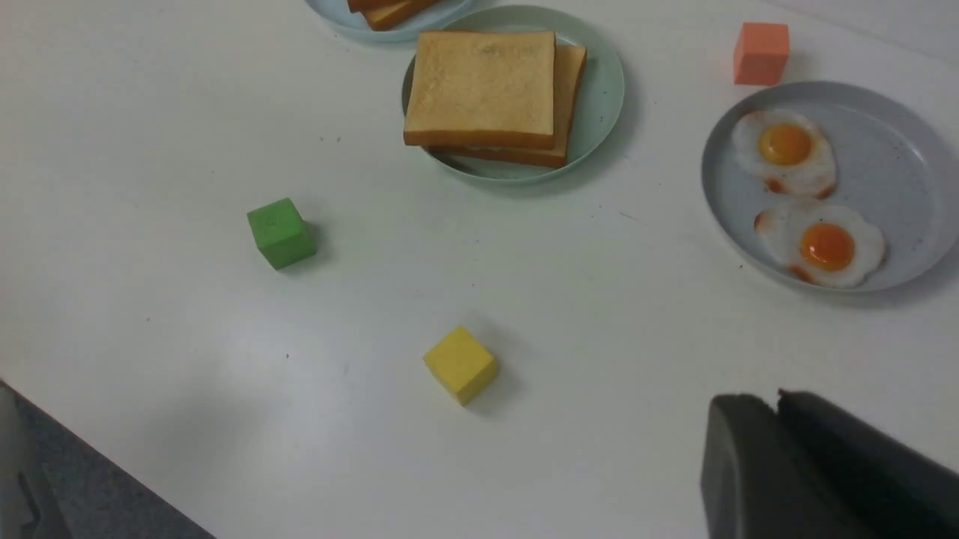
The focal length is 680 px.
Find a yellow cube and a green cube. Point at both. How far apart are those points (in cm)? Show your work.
Yellow cube: pixel (464, 367), depth ≈ 44.9 cm
Green cube: pixel (285, 244), depth ≈ 50.7 cm
Difference across the image ≈ 16.1 cm
Depth difference = 50.7 − 44.9 = 5.8 cm
Total distance = √(difference across the image² + depth difference²) = √(16.1² + 5.8²) = 17.1 cm
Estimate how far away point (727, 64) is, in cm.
58.7
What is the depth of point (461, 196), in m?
0.548
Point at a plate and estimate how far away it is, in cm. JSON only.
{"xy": [897, 186], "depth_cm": 52.2}
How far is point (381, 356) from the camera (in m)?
0.494
